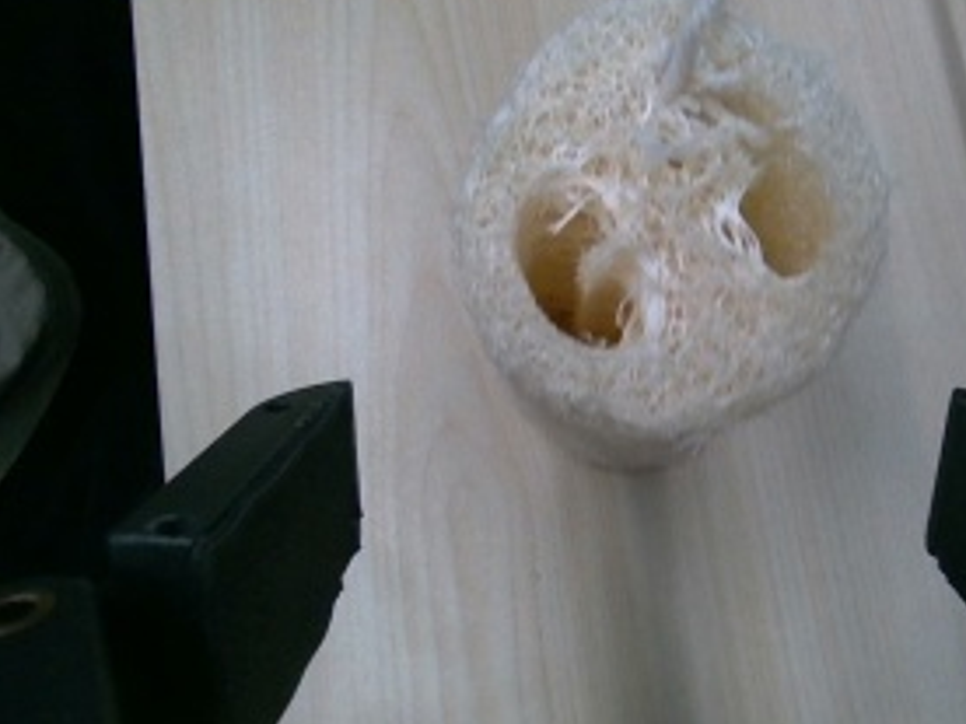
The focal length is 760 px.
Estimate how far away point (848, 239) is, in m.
0.105
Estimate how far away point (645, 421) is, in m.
0.107
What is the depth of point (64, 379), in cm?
29.5
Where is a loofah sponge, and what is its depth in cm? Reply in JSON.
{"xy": [670, 239], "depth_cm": 10.6}
